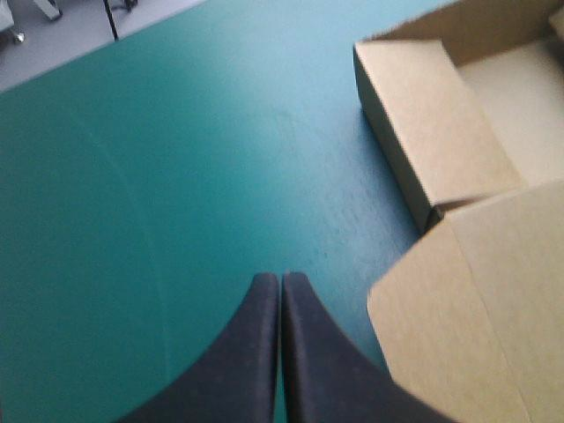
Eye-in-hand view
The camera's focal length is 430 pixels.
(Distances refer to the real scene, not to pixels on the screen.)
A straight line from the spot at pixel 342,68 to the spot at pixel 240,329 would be 47.3 centimeters long.
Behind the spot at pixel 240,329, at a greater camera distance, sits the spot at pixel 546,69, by 36.1 centimeters.
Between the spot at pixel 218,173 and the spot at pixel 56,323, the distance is 23.9 centimeters.
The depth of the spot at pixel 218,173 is 50.3 centimeters.
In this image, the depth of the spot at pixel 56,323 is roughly 47.7 centimeters.
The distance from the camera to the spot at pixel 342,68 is 51.8 centimeters.
